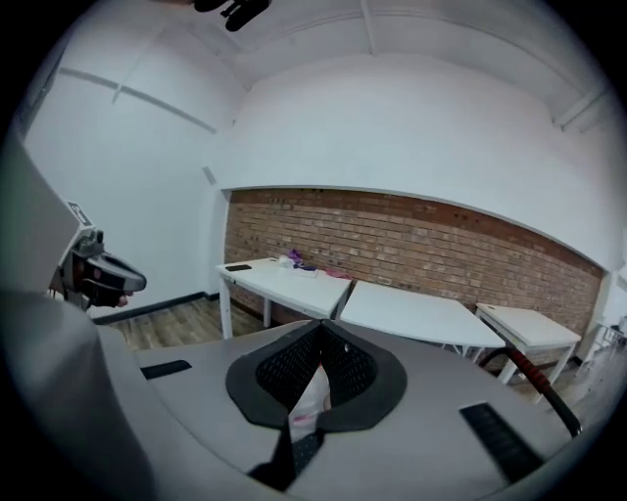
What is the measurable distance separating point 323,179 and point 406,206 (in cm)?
62.8

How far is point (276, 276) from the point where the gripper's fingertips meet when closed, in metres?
0.844

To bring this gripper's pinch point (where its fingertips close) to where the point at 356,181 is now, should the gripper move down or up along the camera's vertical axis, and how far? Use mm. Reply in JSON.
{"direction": "up", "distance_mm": 516}

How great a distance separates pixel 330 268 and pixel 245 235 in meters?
1.013

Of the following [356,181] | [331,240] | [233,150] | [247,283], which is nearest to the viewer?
[247,283]

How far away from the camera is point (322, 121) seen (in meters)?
0.999

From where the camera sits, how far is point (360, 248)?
1093 millimetres

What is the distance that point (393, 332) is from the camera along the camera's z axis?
492 millimetres

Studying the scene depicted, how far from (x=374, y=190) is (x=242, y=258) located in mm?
1483

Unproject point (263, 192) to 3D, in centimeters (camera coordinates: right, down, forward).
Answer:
(-60.5, -58.4, 140.0)

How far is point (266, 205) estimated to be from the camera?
138.6 cm

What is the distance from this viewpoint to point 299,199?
1256 mm

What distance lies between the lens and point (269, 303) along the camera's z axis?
4.516 ft

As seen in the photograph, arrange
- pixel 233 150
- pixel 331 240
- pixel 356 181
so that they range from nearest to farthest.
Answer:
pixel 356 181 → pixel 331 240 → pixel 233 150

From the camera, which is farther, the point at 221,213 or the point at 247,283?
the point at 221,213

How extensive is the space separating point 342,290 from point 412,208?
0.753m

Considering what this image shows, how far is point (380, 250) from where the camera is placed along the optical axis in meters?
1.040

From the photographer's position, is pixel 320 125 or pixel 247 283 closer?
pixel 247 283

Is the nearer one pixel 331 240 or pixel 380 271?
pixel 380 271

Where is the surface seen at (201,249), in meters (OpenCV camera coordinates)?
(-1.424, -0.002, 1.461)

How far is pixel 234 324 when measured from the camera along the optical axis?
1317mm

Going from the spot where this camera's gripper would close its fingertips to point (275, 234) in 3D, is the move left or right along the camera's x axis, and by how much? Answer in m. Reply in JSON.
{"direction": "left", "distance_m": 0.431}

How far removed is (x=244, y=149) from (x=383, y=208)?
1546 mm

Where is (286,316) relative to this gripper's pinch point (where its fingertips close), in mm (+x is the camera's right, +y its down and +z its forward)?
(-344, 612, 1257)

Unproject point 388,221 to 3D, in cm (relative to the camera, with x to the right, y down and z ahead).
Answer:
(47.9, -20.0, 101.0)

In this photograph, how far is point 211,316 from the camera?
131.3 centimetres

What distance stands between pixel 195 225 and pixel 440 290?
239.2cm
